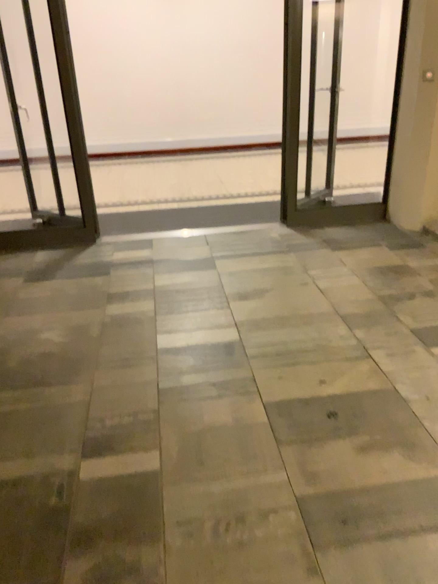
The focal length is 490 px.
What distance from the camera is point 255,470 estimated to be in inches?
71.1

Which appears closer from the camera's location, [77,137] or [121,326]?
[121,326]

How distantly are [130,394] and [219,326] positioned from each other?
0.74 metres

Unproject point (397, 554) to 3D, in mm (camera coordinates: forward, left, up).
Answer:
(1494, -547, -822)

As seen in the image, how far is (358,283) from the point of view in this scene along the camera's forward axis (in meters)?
3.24

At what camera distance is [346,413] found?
2.08m

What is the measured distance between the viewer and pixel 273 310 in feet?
9.66

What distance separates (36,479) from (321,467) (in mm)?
1056

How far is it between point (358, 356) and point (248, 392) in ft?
2.06

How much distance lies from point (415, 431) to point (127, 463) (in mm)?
1148

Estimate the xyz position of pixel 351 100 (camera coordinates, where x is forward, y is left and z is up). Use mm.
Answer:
(4699, -1282, 1781)

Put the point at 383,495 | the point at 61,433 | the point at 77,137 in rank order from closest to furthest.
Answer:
the point at 383,495 < the point at 61,433 < the point at 77,137

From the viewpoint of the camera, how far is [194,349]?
259cm

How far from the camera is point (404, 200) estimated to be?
3.96 meters

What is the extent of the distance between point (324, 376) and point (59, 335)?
1.48 meters

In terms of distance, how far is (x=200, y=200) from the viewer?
4969 millimetres

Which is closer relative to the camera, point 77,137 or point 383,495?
point 383,495

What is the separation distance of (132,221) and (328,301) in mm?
2230

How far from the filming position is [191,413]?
2.12m

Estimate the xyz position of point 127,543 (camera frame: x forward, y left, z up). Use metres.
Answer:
(1.55, 0.29, -0.82)

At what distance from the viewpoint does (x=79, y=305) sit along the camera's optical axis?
10.2 ft

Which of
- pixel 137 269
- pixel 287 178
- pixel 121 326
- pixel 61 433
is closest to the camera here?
pixel 61 433

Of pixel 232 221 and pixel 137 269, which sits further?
pixel 232 221
